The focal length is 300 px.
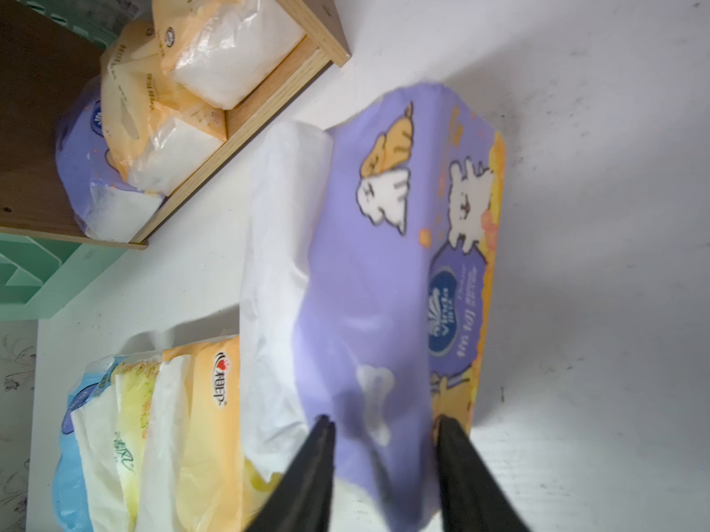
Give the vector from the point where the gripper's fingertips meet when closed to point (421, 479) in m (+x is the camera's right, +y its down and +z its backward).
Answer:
(0.010, 0.004, 0.015)

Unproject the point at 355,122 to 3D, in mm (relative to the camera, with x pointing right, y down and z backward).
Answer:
(1, -51, -113)

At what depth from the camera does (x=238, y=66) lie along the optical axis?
0.707 ft

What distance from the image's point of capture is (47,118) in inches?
12.77

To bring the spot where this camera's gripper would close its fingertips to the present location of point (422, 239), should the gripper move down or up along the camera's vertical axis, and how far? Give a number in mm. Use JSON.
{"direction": "up", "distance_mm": 57}

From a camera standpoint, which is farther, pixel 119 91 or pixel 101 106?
pixel 101 106

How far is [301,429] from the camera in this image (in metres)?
0.108

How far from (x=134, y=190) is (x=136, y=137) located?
5.1cm

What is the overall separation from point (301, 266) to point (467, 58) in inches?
5.65

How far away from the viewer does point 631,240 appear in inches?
4.47

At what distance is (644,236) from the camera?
0.364 ft

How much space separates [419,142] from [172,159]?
0.798 ft

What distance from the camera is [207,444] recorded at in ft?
0.600

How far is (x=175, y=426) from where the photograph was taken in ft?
0.640

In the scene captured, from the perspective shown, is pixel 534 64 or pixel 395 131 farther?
pixel 534 64

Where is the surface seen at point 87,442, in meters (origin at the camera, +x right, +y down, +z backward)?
(-0.211, 0.131, -0.255)

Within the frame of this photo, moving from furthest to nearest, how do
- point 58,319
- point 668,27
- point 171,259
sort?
point 58,319, point 171,259, point 668,27

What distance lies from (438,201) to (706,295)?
0.109 m

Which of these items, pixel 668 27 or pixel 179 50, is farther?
pixel 179 50

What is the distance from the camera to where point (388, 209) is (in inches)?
3.53

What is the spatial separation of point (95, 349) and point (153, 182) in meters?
0.284

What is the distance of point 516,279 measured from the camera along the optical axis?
13.7 cm

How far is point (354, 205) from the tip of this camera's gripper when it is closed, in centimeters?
7.0

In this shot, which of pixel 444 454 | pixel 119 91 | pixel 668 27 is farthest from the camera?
pixel 119 91

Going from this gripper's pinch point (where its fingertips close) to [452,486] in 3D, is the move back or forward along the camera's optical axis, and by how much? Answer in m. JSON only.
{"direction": "back", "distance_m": 0.022}

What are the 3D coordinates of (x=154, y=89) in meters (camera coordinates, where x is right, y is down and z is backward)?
(-0.146, -0.121, -0.231)

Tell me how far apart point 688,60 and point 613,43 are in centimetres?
2.8
